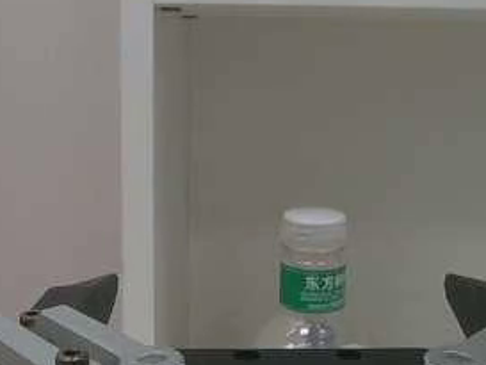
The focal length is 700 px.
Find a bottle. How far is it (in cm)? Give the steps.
Pixel: (312, 234)
Edges: (280, 276), (344, 285)
Span in pixels = sqrt((344 - 280)**2 + (285 - 276)**2) = 65 px
Actual span ~ 3.9 cm
Distance from the camera = focal length * actual span / span in pixels = 700 * 3.9 / 65 = 42.0 cm
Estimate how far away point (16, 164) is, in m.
0.64
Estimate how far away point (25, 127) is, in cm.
63.8
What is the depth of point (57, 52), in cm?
63.0
